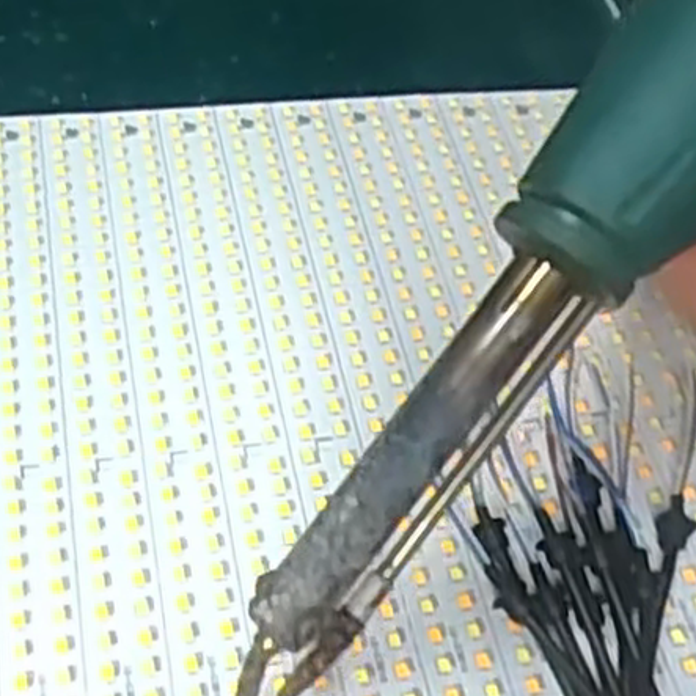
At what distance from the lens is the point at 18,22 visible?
36.2cm

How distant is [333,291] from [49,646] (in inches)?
4.86

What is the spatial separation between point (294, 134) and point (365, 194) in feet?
0.10

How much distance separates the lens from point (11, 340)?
27.1 cm

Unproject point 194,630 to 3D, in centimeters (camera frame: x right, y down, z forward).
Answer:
(-3.4, 6.2, 23.4)

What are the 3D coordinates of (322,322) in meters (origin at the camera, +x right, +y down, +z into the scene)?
(-0.007, -0.007, 0.292)

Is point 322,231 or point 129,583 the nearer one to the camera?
point 129,583

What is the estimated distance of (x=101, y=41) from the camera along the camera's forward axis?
362mm

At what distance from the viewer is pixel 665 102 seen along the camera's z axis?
0.638 ft

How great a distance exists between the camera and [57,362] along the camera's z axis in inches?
10.60

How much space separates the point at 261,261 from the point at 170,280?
2.7 centimetres

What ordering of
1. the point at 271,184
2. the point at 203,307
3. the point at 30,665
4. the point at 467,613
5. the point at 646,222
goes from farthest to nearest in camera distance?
the point at 271,184 → the point at 203,307 → the point at 467,613 → the point at 30,665 → the point at 646,222

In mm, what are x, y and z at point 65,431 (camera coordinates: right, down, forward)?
(-69, 21, 258)

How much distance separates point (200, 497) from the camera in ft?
0.83

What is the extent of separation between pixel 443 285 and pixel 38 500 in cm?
12.8

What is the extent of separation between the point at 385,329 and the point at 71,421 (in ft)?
0.29

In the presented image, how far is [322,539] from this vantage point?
19.8 cm

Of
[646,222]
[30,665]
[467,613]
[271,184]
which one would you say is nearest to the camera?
[646,222]

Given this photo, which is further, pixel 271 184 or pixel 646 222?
pixel 271 184

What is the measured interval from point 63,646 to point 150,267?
0.11 metres

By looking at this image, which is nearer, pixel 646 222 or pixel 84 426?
pixel 646 222

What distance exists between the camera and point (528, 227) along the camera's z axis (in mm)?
195

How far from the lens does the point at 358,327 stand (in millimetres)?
292
